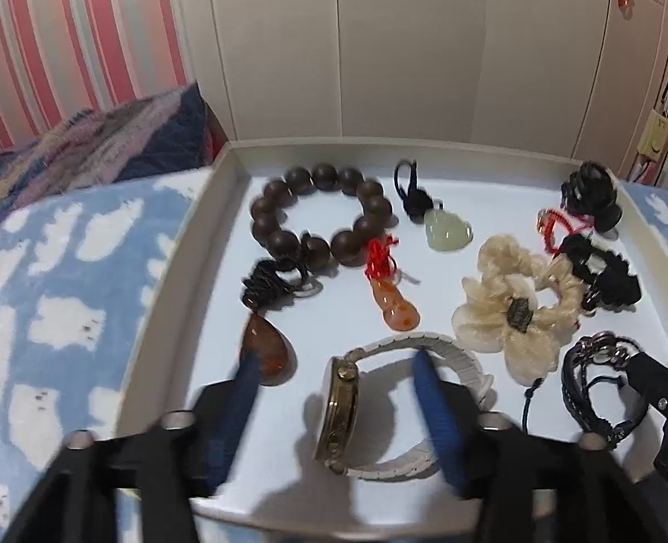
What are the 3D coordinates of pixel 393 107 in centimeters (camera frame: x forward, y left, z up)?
(88.1, -16.6, 45.9)

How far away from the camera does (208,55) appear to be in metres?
0.742

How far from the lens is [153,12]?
3.333 feet

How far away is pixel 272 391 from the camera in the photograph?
15.7 cm

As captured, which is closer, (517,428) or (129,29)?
(517,428)

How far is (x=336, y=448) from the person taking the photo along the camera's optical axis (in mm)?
115

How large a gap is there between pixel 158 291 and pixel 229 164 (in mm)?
124

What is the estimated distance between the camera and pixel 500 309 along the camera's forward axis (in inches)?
6.17

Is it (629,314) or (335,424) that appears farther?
(629,314)

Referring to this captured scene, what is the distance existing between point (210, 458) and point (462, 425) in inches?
2.36

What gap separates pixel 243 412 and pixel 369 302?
0.361 ft

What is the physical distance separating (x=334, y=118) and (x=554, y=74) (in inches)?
27.01

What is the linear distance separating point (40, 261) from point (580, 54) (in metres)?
1.251

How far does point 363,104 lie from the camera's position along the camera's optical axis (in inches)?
34.52

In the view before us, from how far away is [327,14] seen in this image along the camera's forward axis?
67.9 cm

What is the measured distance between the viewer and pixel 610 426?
11.8 centimetres

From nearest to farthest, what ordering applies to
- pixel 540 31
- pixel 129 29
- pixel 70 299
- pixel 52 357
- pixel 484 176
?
pixel 52 357 → pixel 70 299 → pixel 484 176 → pixel 540 31 → pixel 129 29

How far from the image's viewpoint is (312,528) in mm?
116

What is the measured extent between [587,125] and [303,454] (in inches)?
48.92

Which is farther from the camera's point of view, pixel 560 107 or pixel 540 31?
pixel 560 107

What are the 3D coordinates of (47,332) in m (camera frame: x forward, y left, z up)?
(0.173, 0.194, -0.042)

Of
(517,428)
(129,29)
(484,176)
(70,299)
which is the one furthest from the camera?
(129,29)

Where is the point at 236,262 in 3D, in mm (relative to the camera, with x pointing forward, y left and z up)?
(209, 60, 6)
